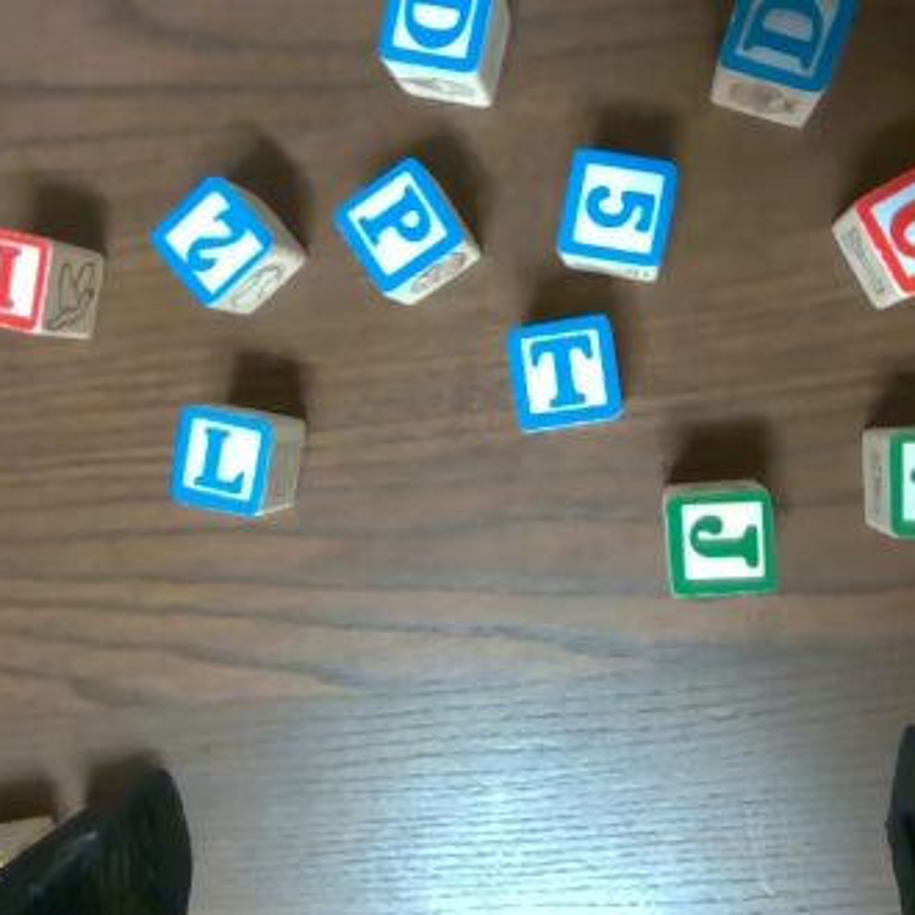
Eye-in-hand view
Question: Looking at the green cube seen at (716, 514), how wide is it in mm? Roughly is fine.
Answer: Around 30 mm.

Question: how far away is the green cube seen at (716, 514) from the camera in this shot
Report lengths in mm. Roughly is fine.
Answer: Around 259 mm.

